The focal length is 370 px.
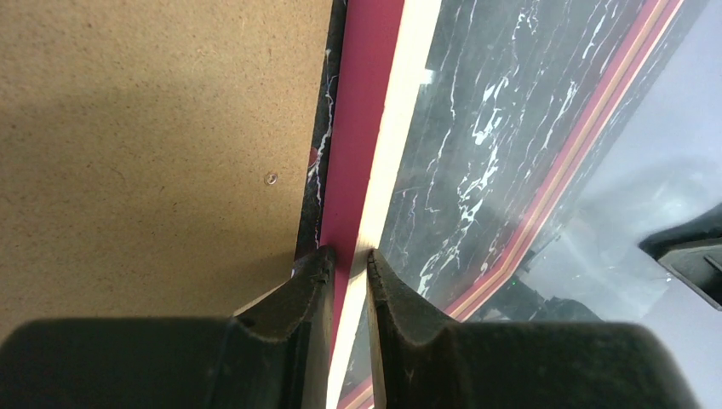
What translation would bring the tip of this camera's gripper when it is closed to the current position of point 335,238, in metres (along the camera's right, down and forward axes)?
(-0.005, -0.006, -0.007)

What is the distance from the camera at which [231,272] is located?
0.389 ft

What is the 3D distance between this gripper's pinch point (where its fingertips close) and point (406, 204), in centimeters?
5.4

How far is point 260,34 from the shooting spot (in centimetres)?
8.1

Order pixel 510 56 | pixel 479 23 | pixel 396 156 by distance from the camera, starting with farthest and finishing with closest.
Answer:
pixel 510 56 > pixel 479 23 > pixel 396 156

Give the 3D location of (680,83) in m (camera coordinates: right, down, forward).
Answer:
(0.510, -0.194, 0.568)

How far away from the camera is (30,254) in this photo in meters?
0.074

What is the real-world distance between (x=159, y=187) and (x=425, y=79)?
0.331ft

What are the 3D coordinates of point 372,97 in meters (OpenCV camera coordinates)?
(0.005, -0.032, 0.106)

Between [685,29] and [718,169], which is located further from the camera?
[718,169]

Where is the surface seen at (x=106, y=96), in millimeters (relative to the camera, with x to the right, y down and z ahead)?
(-46, -21, 68)

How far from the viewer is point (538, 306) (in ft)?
1.973

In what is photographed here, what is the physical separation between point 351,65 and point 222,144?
0.044 meters

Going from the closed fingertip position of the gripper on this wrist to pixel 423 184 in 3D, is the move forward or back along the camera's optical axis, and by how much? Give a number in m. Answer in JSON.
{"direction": "forward", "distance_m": 0.042}

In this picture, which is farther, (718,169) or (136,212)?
(718,169)

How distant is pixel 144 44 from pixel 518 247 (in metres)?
0.484

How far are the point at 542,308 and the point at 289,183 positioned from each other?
0.618 m

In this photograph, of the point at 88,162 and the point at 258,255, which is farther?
the point at 258,255

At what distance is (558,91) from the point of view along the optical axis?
0.257 m

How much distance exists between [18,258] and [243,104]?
56 millimetres

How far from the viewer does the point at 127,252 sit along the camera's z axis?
0.291ft

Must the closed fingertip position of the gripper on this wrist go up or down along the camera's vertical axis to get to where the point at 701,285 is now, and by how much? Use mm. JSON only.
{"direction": "down", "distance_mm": 41}

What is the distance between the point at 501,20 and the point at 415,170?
0.073 m

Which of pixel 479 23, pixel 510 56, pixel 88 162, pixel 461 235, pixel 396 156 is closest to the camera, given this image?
pixel 88 162

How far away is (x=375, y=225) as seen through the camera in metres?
0.137

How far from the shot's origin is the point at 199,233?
0.331 feet

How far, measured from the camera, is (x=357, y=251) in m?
0.139
